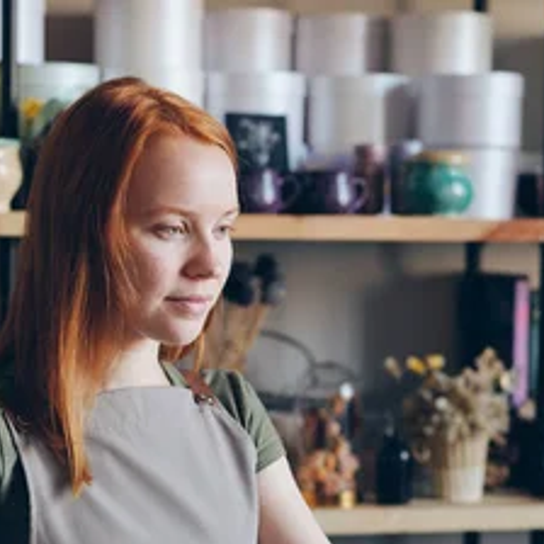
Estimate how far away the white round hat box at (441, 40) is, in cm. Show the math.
Opposite edges: (390, 46), (493, 40)
Actual size: about 17.4 cm
Size in the image = sqrt((493 - 390)^2 + (46 - 40)^2) = 103 px
Focal length: about 1800 px
Distance = focal length * actual size / size in the image = 1800 * 17.4 / 103 = 304.1 cm
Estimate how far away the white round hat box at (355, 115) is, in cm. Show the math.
Opposite edges: (307, 115), (414, 115)
Actual size: about 17.8 cm
Size in the image = 414 - 307 = 107 px
Distance = focal length * actual size / size in the image = 1800 * 17.8 / 107 = 299.4 cm
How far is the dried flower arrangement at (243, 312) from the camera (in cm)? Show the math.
Opposite edges: (267, 253), (221, 369)
Actual size: about 20.9 cm
Size in the image = sqrt((267 - 221)^2 + (369 - 253)^2) = 125 px
Distance = focal length * actual size / size in the image = 1800 * 20.9 / 125 = 301.0 cm
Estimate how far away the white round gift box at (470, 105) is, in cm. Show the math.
Opposite edges: (416, 109), (523, 109)
Actual size: about 17.6 cm
Size in the image = 523 - 416 = 107 px
Distance = focal length * actual size / size in the image = 1800 * 17.6 / 107 = 296.1 cm
